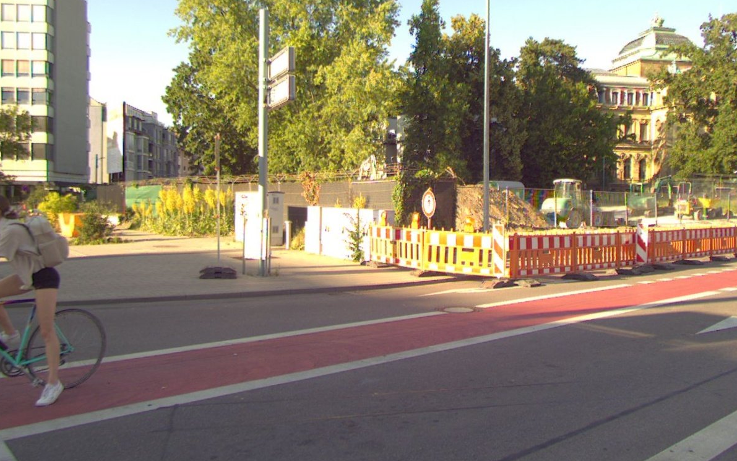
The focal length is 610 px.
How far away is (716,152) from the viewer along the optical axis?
73.2 metres

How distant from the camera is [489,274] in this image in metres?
15.0

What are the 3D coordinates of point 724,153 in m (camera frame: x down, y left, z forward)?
(-8.64, -41.79, 72.46)

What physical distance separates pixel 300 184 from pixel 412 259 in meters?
9.99

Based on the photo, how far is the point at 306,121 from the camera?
44.6m

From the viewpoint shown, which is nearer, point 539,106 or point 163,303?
point 163,303

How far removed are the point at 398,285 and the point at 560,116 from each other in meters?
47.1

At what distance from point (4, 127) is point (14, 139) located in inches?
59.2

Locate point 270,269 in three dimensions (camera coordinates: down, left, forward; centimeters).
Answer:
(88, 228, 1422)

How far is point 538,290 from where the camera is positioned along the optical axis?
1197 cm

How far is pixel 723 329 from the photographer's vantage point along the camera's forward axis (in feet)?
25.8

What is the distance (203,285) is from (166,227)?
17541mm

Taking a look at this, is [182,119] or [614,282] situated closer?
[614,282]

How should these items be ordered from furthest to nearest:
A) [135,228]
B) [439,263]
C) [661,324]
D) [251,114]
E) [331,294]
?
[251,114] > [135,228] > [439,263] > [331,294] > [661,324]

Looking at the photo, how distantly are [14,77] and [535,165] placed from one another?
201ft

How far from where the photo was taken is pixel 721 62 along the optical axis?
69.9 m

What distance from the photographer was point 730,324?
8.12 m

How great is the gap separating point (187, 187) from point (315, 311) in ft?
68.4

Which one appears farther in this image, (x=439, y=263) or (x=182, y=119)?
(x=182, y=119)

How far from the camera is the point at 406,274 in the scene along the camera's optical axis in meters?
14.2

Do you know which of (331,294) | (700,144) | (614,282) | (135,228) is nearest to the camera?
(331,294)

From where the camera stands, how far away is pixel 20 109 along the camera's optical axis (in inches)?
2561

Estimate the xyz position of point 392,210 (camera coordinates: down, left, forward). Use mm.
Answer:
(-489, -606, 16169)
